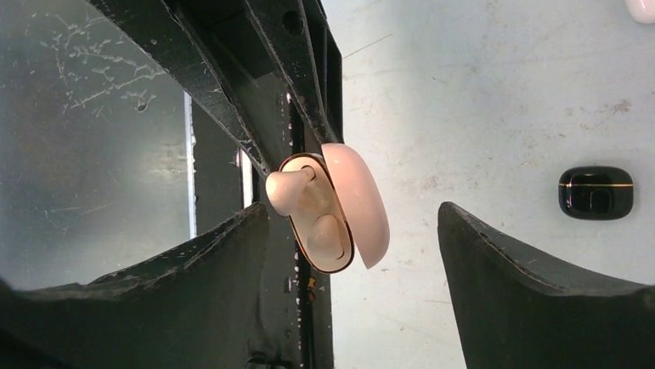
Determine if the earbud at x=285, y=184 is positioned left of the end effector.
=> Yes
